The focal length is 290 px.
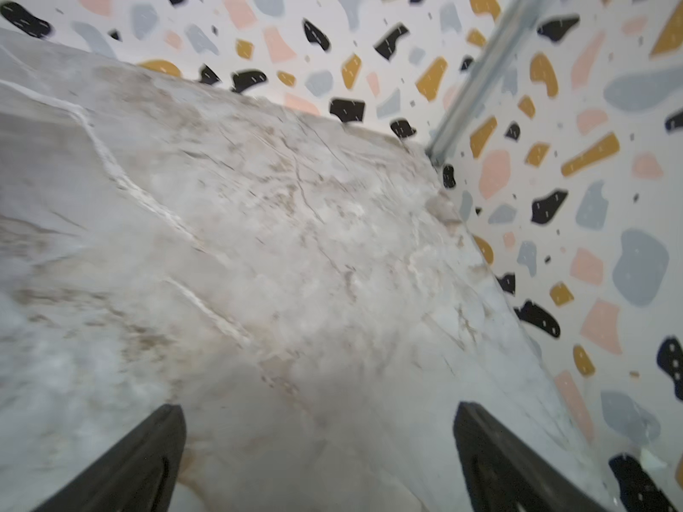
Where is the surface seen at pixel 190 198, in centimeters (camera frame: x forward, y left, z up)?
(22.5, 12.3, 4.4)

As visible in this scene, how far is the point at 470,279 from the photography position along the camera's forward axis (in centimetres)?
29.4

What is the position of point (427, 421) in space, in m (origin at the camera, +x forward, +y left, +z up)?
(0.185, -0.053, -0.097)

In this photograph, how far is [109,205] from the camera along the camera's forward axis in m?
0.194

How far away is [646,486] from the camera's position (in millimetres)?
234

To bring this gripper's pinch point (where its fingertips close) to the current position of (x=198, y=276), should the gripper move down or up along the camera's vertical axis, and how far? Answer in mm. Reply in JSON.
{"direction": "up", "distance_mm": 37}

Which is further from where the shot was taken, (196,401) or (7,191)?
(7,191)

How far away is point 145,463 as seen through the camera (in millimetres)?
72

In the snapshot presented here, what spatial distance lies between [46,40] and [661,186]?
2.110 feet

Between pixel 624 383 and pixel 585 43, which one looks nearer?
pixel 624 383

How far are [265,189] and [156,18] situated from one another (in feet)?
0.853

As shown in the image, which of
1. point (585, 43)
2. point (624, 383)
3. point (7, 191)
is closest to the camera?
point (7, 191)

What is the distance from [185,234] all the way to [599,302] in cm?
36.4

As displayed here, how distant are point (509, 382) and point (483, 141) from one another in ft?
1.028

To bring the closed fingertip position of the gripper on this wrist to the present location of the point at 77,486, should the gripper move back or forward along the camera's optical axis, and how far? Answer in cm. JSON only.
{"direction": "back", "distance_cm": 3.7}

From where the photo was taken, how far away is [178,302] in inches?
6.81

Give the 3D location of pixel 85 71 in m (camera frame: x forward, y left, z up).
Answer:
(0.277, 0.265, 0.178)

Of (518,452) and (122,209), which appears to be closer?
(518,452)

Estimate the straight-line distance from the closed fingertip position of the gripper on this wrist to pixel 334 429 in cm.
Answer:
7.9

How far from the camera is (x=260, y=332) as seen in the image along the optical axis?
0.181 metres

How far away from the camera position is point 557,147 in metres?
0.328

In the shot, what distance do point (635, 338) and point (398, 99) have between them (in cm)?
36.6

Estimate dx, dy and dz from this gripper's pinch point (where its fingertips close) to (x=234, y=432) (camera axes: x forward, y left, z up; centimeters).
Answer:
(4.9, 4.9, -3.4)

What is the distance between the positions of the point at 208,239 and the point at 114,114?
162 millimetres

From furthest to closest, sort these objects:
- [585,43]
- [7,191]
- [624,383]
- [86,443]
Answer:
1. [585,43]
2. [624,383]
3. [7,191]
4. [86,443]

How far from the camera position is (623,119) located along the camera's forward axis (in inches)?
11.10

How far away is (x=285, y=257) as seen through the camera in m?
0.224
